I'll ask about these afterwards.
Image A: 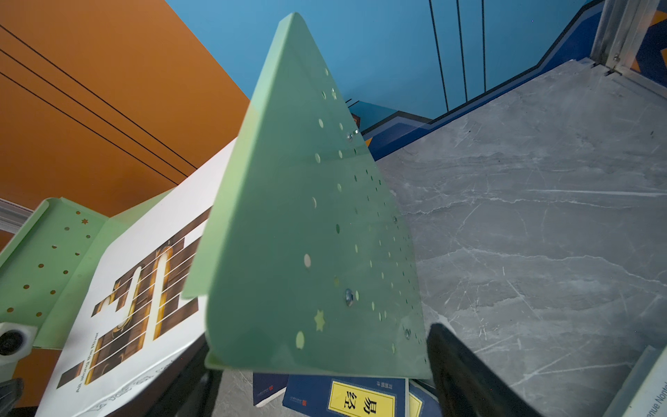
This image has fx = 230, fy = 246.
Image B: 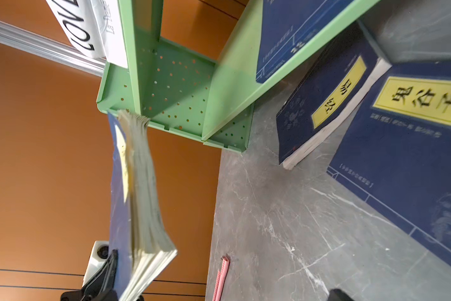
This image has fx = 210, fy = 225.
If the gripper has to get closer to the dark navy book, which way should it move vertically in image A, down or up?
Down
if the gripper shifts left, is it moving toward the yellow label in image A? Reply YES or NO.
NO
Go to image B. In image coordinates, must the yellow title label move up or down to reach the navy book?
Up
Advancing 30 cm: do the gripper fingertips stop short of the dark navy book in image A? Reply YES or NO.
NO
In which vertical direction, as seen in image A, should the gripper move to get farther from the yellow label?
Up
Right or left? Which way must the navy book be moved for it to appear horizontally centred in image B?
Left
